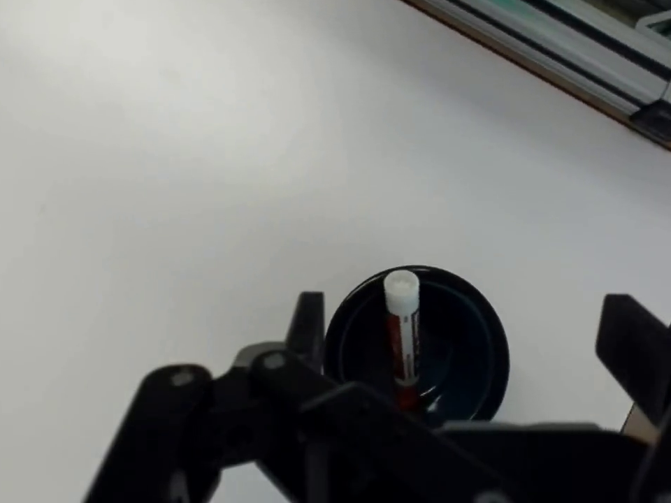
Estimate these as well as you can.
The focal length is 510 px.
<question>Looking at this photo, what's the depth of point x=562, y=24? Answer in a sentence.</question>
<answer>From the viewpoint of this photo, point x=562, y=24 is 14.0 in away.</answer>
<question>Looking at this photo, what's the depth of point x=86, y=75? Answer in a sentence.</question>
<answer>From the viewpoint of this photo, point x=86, y=75 is 15.0 in away.</answer>
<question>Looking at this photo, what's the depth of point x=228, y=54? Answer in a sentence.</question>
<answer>From the viewpoint of this photo, point x=228, y=54 is 15.1 in away.</answer>
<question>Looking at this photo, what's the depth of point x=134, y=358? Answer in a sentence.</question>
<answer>From the viewpoint of this photo, point x=134, y=358 is 14.2 in away.</answer>
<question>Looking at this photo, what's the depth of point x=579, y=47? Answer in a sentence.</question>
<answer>From the viewpoint of this photo, point x=579, y=47 is 14.0 in away.</answer>
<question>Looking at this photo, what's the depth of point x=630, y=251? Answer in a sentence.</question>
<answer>From the viewpoint of this photo, point x=630, y=251 is 14.7 in away.</answer>
